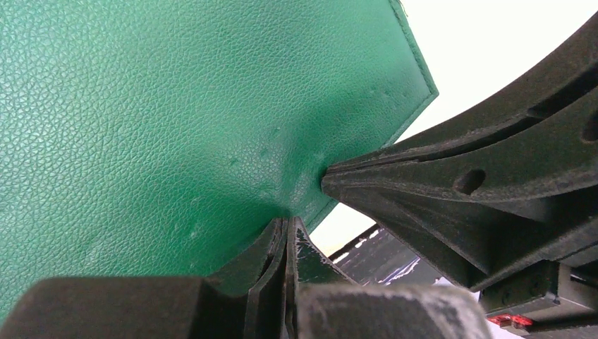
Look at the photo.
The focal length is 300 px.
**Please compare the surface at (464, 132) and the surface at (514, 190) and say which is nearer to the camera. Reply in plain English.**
The surface at (514, 190) is closer to the camera.

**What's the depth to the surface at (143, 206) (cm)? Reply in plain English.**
11.6 cm.

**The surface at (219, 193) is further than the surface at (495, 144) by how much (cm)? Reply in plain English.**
Depth difference is 4.6 cm.

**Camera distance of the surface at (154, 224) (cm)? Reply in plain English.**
12.0 cm from the camera.

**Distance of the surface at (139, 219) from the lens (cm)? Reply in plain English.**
It's about 11.7 cm away.

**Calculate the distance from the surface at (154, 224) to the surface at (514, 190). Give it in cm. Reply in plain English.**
Looks like 12.1 cm.

